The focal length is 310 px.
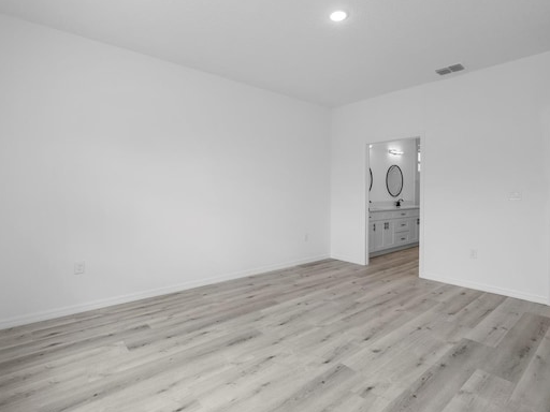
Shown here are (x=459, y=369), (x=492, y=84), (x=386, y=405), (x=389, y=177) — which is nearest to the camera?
(x=386, y=405)

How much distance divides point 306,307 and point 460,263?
7.42 ft

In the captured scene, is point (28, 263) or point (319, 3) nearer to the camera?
point (319, 3)

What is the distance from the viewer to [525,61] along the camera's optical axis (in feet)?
11.3

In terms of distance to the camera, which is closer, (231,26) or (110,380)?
(110,380)

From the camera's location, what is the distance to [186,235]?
4.03 metres

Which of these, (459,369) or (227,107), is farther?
(227,107)

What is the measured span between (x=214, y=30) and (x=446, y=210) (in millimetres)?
3651

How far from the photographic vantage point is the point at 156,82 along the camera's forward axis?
371 cm

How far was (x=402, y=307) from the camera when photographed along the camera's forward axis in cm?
335

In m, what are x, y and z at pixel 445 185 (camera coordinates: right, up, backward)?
(2.36, 0.29, -4.23)

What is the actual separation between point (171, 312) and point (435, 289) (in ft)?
10.5

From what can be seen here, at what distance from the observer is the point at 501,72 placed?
3.63 metres

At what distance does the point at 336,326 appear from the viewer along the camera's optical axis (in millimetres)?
2898

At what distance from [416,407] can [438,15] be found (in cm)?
302

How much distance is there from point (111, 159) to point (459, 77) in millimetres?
4378

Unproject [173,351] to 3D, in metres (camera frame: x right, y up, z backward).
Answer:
(-0.79, -1.13, -2.52)

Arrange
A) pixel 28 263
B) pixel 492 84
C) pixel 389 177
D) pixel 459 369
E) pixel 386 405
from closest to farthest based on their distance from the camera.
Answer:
pixel 386 405
pixel 459 369
pixel 28 263
pixel 492 84
pixel 389 177

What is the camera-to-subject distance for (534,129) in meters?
3.41

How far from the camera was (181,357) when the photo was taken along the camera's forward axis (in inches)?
95.4

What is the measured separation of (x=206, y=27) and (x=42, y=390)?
310 centimetres

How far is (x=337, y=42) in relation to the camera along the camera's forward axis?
10.5 ft

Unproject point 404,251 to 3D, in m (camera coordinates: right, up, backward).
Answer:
(2.71, -0.94, -6.45)
